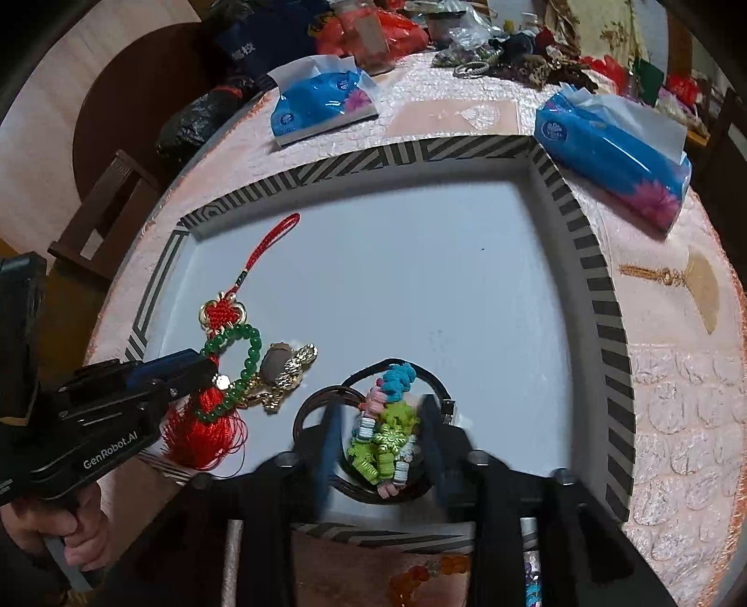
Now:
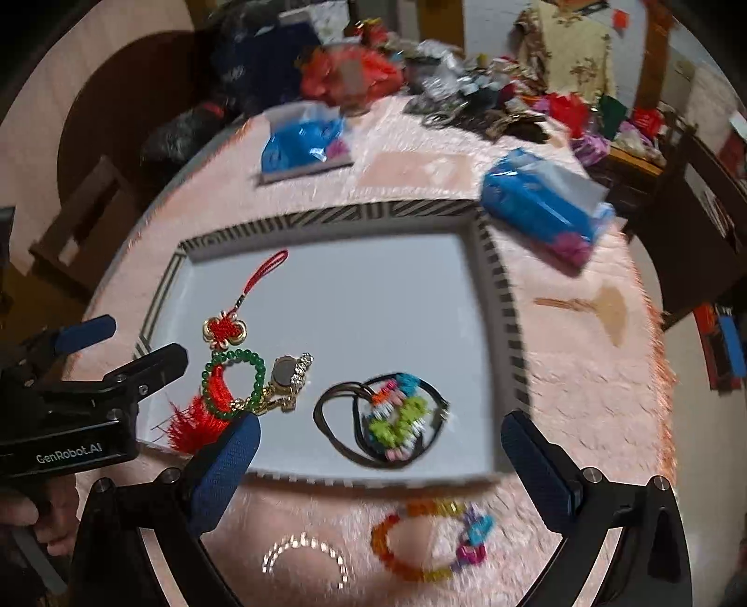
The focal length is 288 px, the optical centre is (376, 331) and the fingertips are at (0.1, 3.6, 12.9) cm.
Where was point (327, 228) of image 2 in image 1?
[346, 181]
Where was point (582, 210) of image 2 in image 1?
[662, 154]
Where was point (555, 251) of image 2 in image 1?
[633, 206]
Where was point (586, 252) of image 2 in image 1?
[673, 208]
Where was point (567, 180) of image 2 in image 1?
[639, 118]
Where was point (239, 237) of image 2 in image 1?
[242, 203]
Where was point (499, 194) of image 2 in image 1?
[558, 133]
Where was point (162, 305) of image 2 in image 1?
[160, 290]
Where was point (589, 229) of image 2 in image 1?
[674, 178]
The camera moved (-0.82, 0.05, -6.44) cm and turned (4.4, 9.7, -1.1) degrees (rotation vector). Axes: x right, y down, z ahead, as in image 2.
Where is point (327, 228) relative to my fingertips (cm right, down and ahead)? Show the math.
In image 1: (346, 181)
Lens distortion: large, but it mostly cancels out here
With the camera's turn undone = (346, 181) rotated by (-4.4, -9.7, 1.1) degrees = (300, 203)
Parallax in x = 300 - 327 = -27 px
Pixels from centre = 300 - 376 = -76 px
Depth = (focal length * move right - pixels from centre * move ahead) / parallax = (288 * (-0.82) - (-76) * (-6.44)) / (-27) = (-236.16 - 489.44) / (-27) = -725.6 / (-27) = 26.9 cm
Right of the camera ≈ -4.8 cm
Down from the camera ≈ -10.2 cm
Offset = (right, down, depth) - fingertips = (-4.8, -10.2, 26.9) - (0.1, 3.6, 12.9) = (-4.9, -13.8, 14.0) cm
Would the fingertips close on that exact spot? no
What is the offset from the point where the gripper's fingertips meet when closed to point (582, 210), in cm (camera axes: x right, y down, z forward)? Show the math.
In image 1: (662, 154)
Lens distortion: too large to triangulate
Depth ≈ 19.2 cm
Right of the camera ≈ 18.5 cm
Down from the camera ≈ -10.8 cm
Offset = (right, down, depth) - fingertips = (18.5, -10.8, 19.2) - (0.1, 3.6, 12.9) = (18.4, -14.4, 6.3) cm
Would the fingertips close on that exact spot? no
